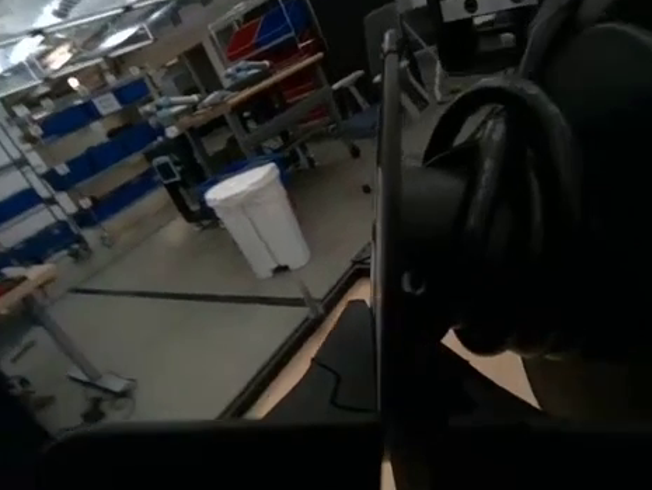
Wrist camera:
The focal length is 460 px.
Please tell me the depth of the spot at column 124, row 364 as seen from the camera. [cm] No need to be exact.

~263 centimetres

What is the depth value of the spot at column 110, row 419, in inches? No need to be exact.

~86 inches

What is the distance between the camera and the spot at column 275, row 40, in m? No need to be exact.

~4.66 metres

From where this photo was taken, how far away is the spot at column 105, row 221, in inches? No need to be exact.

~202 inches

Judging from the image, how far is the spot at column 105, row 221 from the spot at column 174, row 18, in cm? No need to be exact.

~257 centimetres

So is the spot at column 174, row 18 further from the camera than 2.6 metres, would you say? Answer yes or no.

yes

